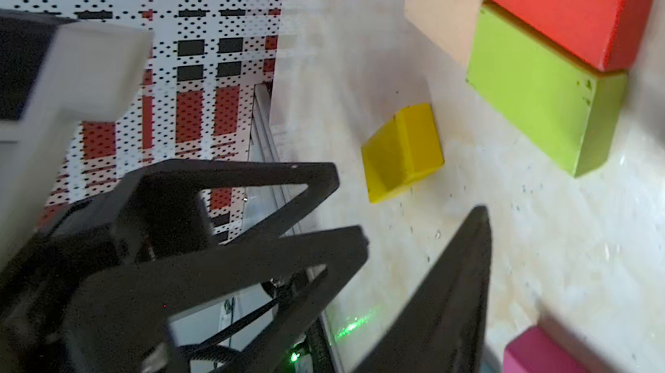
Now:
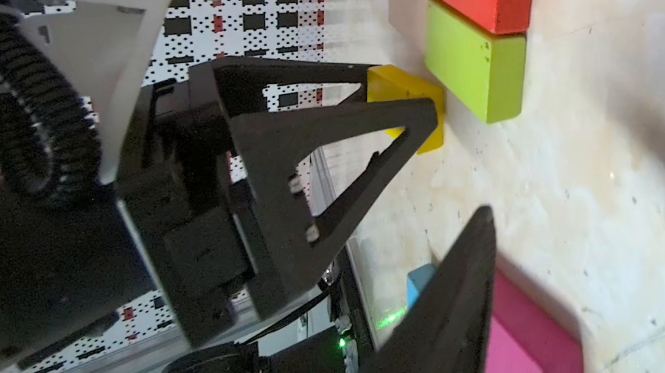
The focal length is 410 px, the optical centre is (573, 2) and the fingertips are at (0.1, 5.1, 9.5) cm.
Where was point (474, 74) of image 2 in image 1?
[554, 110]
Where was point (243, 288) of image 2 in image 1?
out of view
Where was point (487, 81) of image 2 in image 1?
[583, 127]
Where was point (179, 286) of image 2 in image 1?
out of view
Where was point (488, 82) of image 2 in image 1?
[585, 128]
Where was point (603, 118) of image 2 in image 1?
out of view
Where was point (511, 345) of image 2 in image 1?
out of view
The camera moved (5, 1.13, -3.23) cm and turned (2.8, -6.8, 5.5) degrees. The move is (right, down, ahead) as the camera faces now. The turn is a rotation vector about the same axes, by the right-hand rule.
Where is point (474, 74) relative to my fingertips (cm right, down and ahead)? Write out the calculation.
Same point in image 1: (554, 110)
Lens distortion: small
With the camera's turn undone = (554, 110) rotated by (-2.8, 6.8, -5.5) degrees = (614, 131)
Parallax in x = 614 - 474 = 140 px
Pixels from centre = 614 - 573 = 41 px
Depth = (focal length · move right - pixels from centre · move ahead) / parallax = (410 · 5 - 41 · (-3.23)) / 140 = (2050 - (-132.43)) / 140 = 2182.43 / 140 = 15.6 cm
Right of the camera = (x - centre x) · depth / focal length = (474 - 573) · 15.6 / 410 = -3.8 cm
Down from the camera = (y - centre y) · depth / focal length = (74 - 2) · 15.6 / 410 = 2.7 cm
From the fingertips = (right, down, depth) - fingertips = (-3.8, 2.7, 15.6) - (0.1, 5.1, 9.5) = (-3.9, -2.4, 6.1) cm
Between the fingers? no
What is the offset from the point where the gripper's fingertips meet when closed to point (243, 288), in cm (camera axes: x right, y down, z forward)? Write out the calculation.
Same point in image 1: out of view, so can't triangulate
Depth ≈ 14.8 cm
Right of the camera ≈ -12.0 cm
Down from the camera ≈ 9.7 cm
From the fingertips = (right, down, depth) - fingertips = (-12.0, 9.7, 14.8) - (0.1, 5.1, 9.5) = (-12.1, 4.6, 5.3) cm
Between the fingers? no
